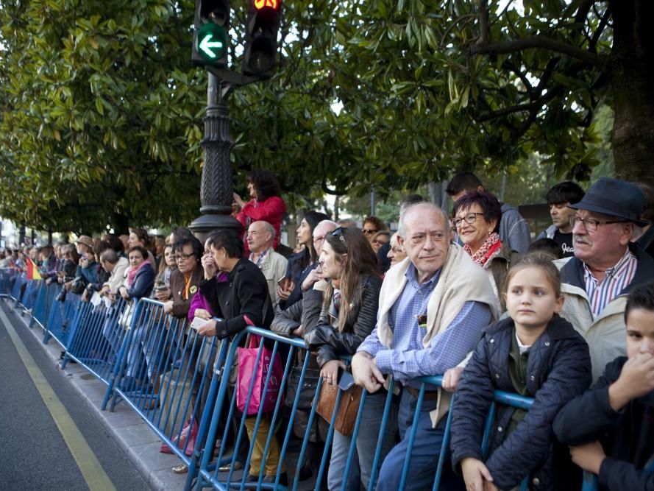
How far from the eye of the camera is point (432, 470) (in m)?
2.53

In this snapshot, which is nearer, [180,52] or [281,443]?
[281,443]

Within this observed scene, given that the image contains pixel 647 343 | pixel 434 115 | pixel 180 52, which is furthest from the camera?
pixel 180 52

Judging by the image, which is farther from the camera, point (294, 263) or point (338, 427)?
point (294, 263)

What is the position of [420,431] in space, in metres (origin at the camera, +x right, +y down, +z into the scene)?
(0.42, 0.83, 2.60)

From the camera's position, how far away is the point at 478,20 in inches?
214

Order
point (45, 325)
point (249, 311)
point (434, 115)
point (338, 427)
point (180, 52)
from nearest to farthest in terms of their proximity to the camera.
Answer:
point (338, 427)
point (249, 311)
point (434, 115)
point (180, 52)
point (45, 325)

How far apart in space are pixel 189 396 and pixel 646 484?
337 centimetres

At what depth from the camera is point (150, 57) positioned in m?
8.55

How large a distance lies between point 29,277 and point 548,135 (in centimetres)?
1264

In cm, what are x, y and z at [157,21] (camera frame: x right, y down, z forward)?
(-235, -311, 808)

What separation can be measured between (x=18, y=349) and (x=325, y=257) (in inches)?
339

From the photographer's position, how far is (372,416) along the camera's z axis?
301 centimetres

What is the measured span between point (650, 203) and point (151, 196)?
1179cm

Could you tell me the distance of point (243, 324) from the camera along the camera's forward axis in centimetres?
398

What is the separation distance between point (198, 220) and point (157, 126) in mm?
2891

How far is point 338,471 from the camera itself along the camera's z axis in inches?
126

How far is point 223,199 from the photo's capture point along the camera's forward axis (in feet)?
17.8

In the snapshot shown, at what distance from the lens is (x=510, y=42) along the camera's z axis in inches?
196

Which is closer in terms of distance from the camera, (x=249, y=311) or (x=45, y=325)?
(x=249, y=311)

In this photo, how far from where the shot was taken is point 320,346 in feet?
10.5

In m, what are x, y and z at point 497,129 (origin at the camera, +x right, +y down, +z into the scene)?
(2.08, -1.41, 7.08)

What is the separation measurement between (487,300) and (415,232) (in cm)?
48
